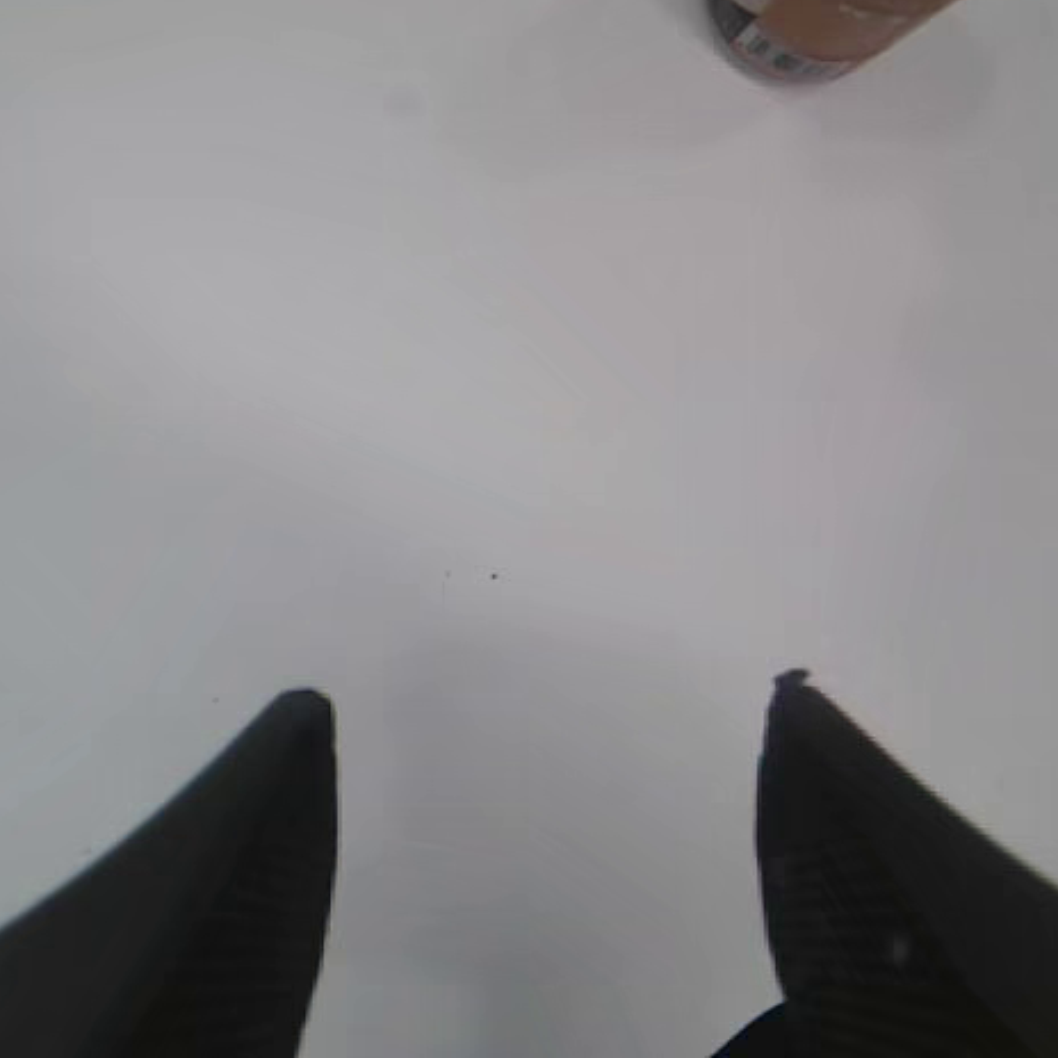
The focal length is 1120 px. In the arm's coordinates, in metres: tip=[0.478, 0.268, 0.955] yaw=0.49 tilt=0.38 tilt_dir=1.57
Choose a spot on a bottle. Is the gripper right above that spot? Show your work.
Bottle: at (799, 21)
Going straight down, the gripper lands at: (413, 568)
Offset right in the image ≈ 0.088 m
Offset up in the image ≈ 0.135 m
Image right, in the arm's axes = (cos(yaw), sin(yaw)) = (cos(0.49), sin(0.49)) = (0.882, 0.471)
Image up, in the arm's axes = (-sin(yaw), cos(yaw)) = (-0.471, 0.882)
Move = offset right * image right + offset up * image up = 0.088 * (0.882, 0.471) + 0.135 * (-0.471, 0.882) = (0.014, 0.161) m
Target = tip + move = (0.478, 0.268) + (0.014, 0.161) = (0.492, 0.429) m
Length of the move = sqrt(0.014^2 + 0.161^2) = 0.162 m
Lined up (within 0.02 m)? 0.162 >= 0.02, so no
